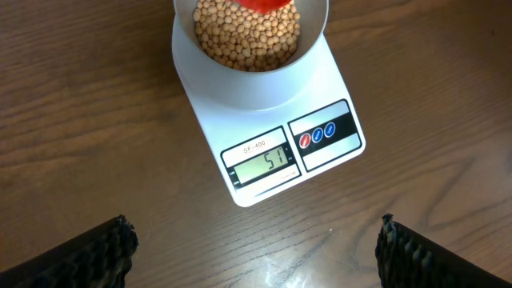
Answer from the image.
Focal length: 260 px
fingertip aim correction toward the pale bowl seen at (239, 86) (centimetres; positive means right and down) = [-1.5, -2.0]
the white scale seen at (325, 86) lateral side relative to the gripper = right
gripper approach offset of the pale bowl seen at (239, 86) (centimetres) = 14.6
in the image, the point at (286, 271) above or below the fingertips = below
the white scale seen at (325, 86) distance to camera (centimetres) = 26.5
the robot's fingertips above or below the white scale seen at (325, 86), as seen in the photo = below
